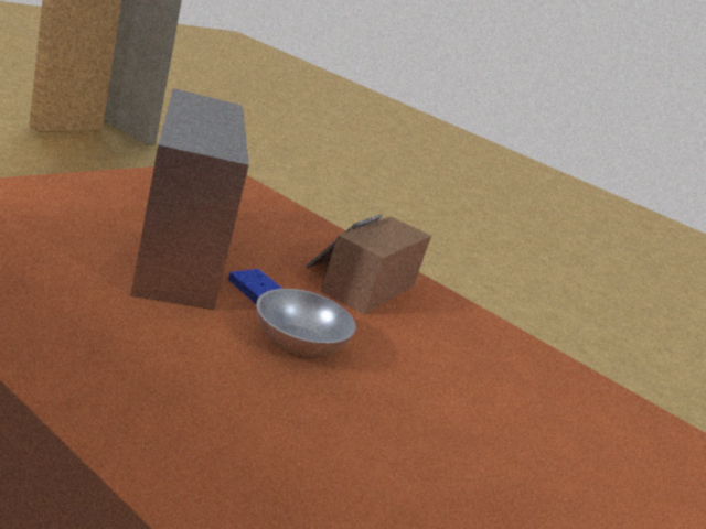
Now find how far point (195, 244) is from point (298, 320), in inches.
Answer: 5.3
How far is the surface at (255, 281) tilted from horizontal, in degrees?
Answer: 1
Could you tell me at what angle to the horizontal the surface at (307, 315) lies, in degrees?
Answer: 48
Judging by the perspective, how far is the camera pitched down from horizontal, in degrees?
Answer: 23
